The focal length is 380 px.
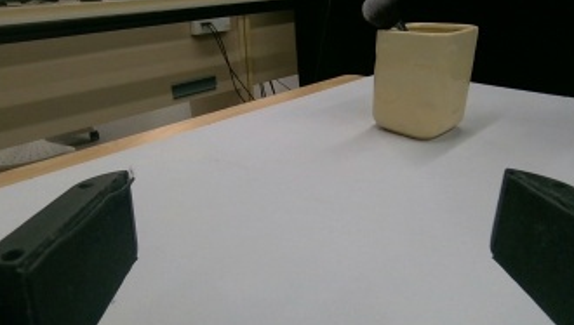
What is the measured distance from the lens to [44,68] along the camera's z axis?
1194mm

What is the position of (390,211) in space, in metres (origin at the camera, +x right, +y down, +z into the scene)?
(0.078, 0.037, 0.289)

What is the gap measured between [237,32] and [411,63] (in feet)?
4.412

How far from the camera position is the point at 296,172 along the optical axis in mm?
350

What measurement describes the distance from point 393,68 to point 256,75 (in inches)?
55.26

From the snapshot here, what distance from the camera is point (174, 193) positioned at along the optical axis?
32.1 centimetres

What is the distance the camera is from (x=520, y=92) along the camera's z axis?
1.795ft

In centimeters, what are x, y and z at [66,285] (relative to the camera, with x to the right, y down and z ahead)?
(-3.9, 2.2, 6.5)

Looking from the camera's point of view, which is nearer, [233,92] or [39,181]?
[39,181]

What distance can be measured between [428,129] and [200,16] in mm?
986

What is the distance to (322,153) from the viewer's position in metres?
0.387

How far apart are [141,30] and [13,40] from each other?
539 millimetres

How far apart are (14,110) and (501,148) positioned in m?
1.365

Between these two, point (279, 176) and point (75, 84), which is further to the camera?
point (75, 84)

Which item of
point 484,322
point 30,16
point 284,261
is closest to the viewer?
point 484,322

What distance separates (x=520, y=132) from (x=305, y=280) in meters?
0.324

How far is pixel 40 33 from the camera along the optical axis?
2.965 ft

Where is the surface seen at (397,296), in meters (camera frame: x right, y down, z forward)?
(0.061, 0.074, 0.212)

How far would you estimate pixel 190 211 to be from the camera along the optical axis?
11.65 inches

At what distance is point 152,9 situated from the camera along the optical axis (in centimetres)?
112.5

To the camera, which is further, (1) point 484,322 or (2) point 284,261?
(2) point 284,261

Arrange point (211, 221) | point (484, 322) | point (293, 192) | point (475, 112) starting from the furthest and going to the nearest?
point (475, 112) → point (293, 192) → point (211, 221) → point (484, 322)

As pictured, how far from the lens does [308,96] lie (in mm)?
572
